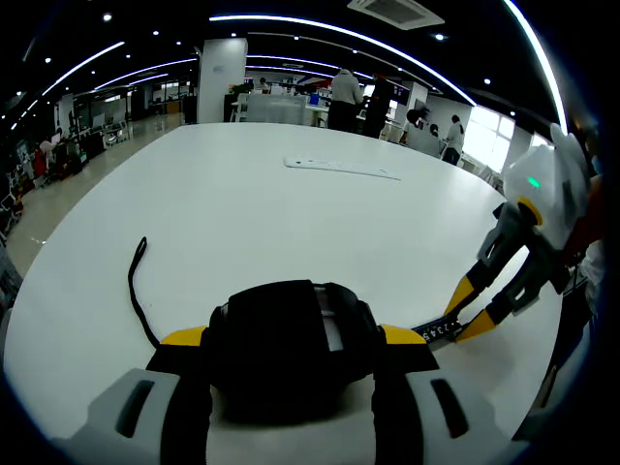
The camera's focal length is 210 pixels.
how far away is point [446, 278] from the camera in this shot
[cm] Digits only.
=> 21.2
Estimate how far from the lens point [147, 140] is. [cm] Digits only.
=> 317.3
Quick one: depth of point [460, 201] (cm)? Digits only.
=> 47.4
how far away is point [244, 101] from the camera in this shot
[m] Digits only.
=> 2.381
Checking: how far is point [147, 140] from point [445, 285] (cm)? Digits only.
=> 510.9
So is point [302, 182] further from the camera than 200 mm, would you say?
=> Yes
